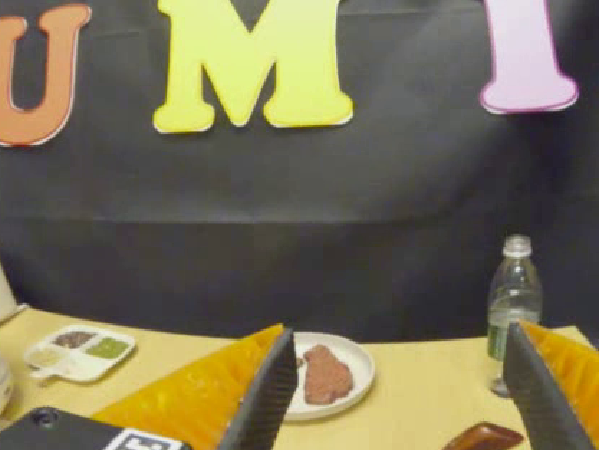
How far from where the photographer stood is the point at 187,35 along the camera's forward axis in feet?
2.401

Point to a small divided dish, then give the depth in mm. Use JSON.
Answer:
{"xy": [76, 352], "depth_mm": 636}

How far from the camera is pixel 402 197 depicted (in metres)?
0.741

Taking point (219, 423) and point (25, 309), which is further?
point (25, 309)

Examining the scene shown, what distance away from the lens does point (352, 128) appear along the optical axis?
73.1 centimetres

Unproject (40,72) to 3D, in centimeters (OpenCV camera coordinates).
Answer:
(-52.7, -30.1, 76.4)

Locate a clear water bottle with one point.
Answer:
[510, 305]

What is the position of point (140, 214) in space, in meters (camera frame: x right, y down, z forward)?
(-0.289, -0.011, 0.804)

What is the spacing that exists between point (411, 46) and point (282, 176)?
322mm

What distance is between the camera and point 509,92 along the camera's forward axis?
665 mm

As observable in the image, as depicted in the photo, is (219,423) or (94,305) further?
(94,305)

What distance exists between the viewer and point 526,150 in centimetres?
69.6

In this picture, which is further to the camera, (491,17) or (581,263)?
(581,263)

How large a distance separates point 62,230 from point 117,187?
0.540 ft

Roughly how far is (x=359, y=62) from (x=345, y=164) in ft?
0.629

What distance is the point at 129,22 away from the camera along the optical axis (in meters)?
0.735

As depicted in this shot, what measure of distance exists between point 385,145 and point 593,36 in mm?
439

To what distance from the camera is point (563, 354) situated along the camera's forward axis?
0.116 meters

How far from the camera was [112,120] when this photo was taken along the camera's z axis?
0.774 metres
